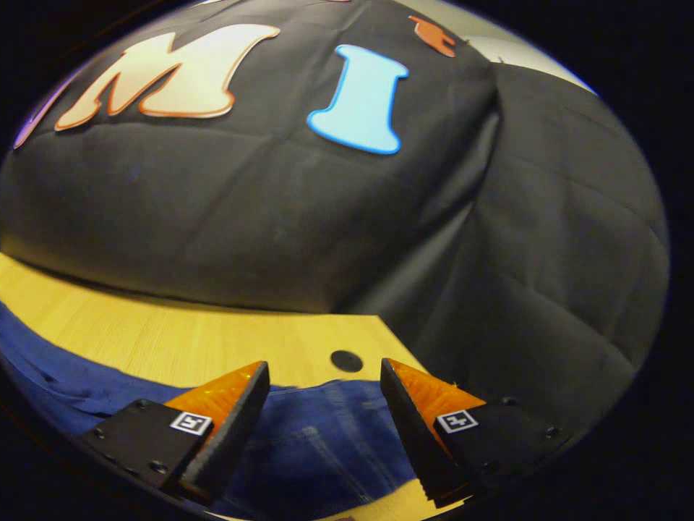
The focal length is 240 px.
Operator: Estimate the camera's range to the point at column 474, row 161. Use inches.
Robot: 17in
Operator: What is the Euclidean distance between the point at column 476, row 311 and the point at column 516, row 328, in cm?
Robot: 13cm
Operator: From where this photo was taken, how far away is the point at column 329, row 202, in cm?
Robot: 32cm
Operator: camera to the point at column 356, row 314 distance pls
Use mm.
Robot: 498mm
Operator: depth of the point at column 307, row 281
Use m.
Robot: 0.38m
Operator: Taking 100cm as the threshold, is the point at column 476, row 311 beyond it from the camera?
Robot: no
